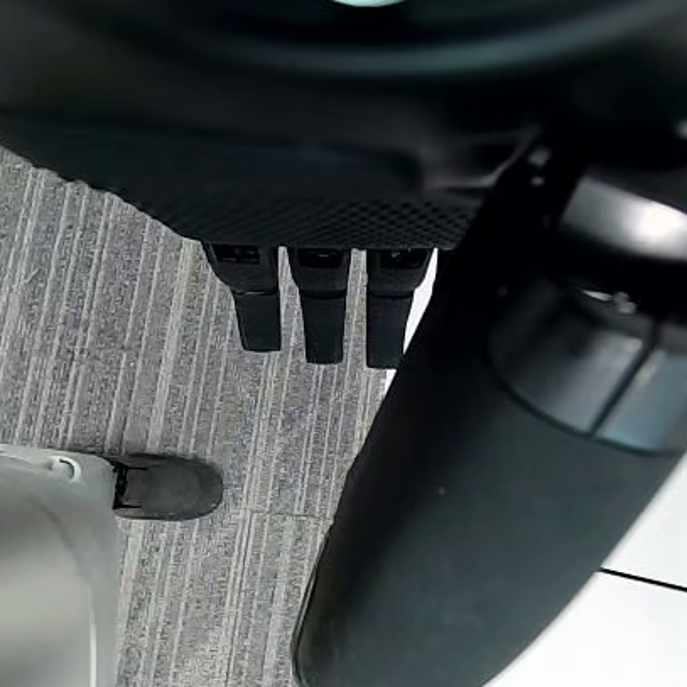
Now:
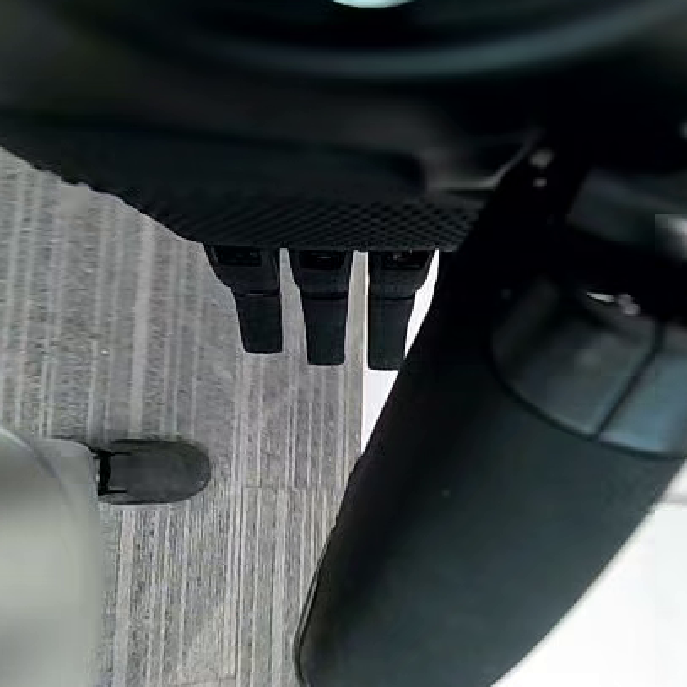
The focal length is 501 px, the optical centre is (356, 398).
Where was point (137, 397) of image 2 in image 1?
[159, 412]
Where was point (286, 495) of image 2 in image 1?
[294, 523]
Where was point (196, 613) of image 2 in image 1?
[192, 636]
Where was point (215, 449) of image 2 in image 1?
[229, 471]
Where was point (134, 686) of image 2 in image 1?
out of view
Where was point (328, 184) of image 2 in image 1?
on the gripper
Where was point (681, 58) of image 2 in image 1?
on the gripper
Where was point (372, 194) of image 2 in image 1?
on the gripper
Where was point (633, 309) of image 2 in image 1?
on the gripper
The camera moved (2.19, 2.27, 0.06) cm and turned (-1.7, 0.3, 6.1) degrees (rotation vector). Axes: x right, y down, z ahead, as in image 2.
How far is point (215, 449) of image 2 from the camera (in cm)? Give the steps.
Match in image 1: (229, 471)
Lens distortion: small
Corrected for the turn = (229, 471) rotated by (1.7, -0.3, -6.1) degrees = (234, 469)
Parallax in y = 469 - 449 = 20 px
Pixels from centre = 469 - 398 = 71 px
Depth = (focal length · move down - pixels from centre · move ahead) / parallax = (501 · 2.27 - 71 · 0.06) / 20 = (1137.27 - 4.26) / 20 = 1133.01 / 20 = 56.7 cm
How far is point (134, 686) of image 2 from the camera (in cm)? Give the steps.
Match in image 1: out of view, so can't triangulate
Depth ≈ 51.8 cm
